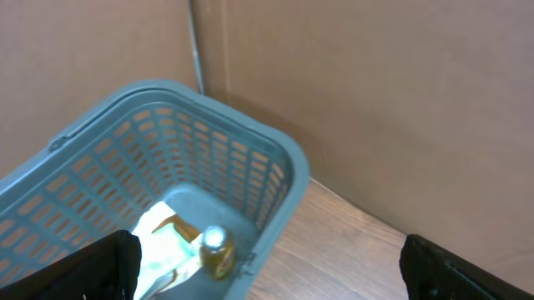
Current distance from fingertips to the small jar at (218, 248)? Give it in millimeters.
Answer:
294 mm.
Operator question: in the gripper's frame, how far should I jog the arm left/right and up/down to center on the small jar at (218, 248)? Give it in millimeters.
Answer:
Left by 67 mm, then down by 207 mm.
